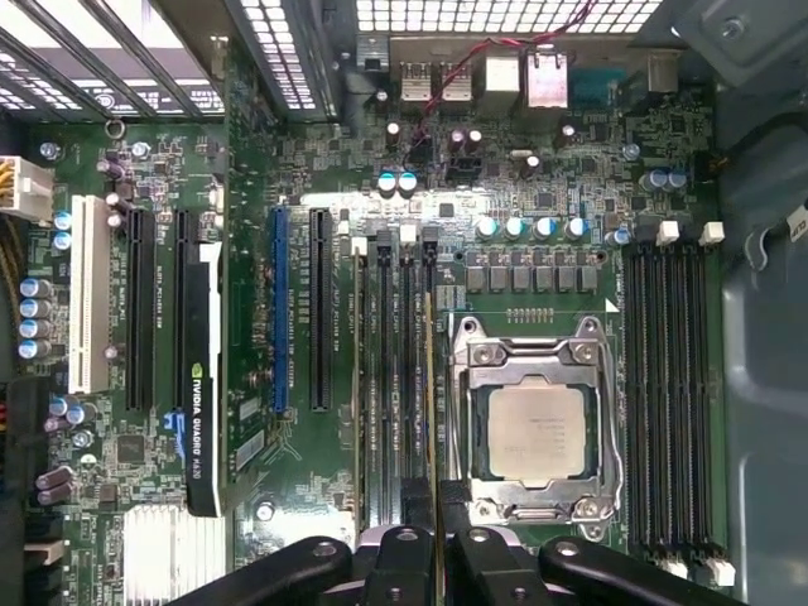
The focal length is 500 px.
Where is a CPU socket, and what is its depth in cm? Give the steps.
Location: (532, 419)
Opposite edges: (534, 522), (536, 338)
Span in pixels = √((536 - 534)² + (522 - 338)²) = 184 px
True span ≈ 8.3 cm
Distance = focal length × true span / span in pixels = 500 × 8.3 / 184 = 22.6 cm
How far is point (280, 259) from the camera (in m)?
0.224
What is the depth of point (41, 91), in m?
0.203
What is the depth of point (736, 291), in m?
0.229
